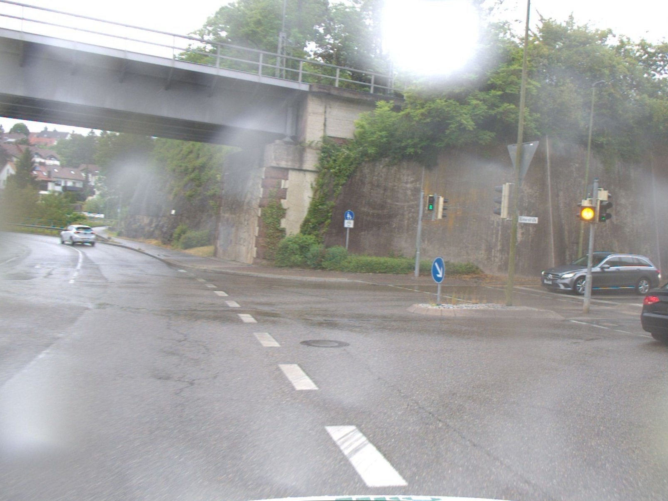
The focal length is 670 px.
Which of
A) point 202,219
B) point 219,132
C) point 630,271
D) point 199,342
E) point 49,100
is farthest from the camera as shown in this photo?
point 202,219

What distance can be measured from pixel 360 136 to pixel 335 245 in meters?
4.83

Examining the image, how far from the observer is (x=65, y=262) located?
34.3 metres

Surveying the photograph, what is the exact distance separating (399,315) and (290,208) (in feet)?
55.3

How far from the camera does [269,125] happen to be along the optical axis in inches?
1260

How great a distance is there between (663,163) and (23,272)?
2829cm

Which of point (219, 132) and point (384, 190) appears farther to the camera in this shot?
point (219, 132)

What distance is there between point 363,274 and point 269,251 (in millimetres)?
5544

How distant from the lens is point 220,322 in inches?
516

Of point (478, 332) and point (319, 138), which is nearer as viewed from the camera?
point (478, 332)

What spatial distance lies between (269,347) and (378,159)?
21252mm

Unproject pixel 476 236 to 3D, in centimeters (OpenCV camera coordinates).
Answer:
(614, -59, 2882)

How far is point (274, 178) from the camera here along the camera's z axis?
31166 mm

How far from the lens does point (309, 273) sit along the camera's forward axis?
91.8 ft

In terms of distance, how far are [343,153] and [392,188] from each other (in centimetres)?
296

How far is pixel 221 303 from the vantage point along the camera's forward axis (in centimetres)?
1695

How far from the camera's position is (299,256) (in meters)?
29.5

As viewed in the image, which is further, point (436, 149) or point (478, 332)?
point (436, 149)

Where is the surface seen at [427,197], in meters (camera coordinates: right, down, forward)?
(4.12, -2.23, 29.53)

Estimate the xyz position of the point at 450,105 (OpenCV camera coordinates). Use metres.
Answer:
(4.83, -5.70, 27.69)

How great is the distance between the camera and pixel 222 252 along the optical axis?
3767 cm

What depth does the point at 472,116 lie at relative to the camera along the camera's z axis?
27.4 meters

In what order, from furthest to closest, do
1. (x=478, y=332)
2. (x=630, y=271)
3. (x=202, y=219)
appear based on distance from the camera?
(x=202, y=219), (x=630, y=271), (x=478, y=332)
